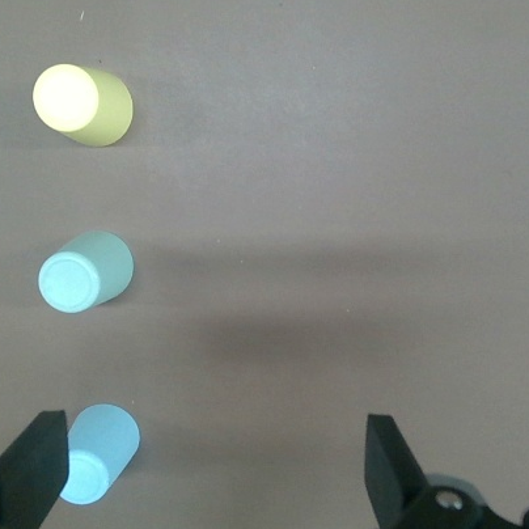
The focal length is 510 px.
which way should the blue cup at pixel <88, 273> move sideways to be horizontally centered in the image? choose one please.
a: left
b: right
b
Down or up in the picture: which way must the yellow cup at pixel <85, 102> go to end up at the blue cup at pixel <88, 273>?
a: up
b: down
b
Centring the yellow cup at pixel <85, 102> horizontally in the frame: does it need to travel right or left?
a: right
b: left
a
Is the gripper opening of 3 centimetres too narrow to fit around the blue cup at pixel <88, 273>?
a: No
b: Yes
b
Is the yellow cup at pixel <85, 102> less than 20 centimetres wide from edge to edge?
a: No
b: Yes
b
